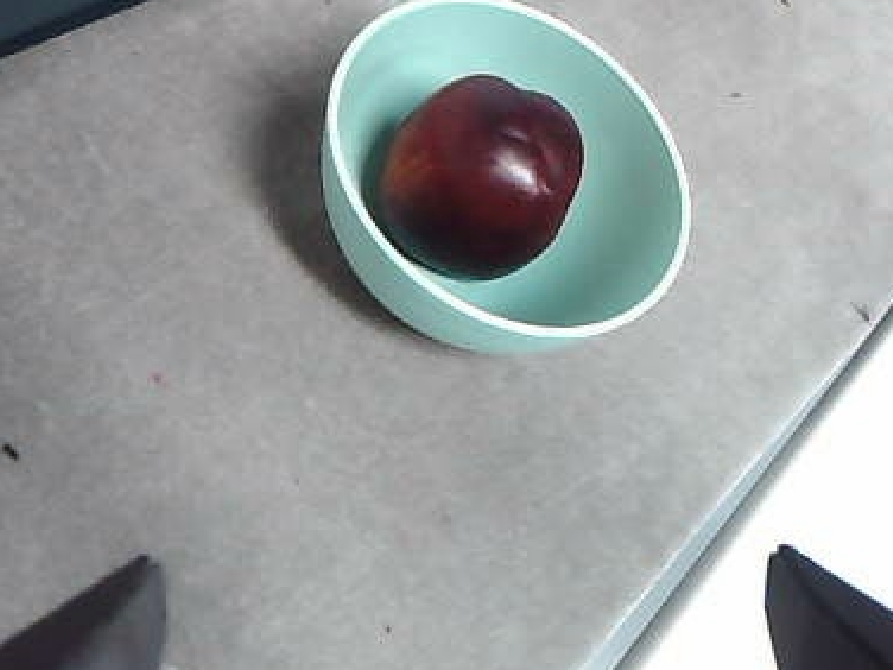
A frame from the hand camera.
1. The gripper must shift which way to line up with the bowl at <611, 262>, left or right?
Right
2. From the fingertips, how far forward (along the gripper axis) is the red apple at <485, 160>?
21 cm
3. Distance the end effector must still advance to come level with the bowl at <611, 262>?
23 cm
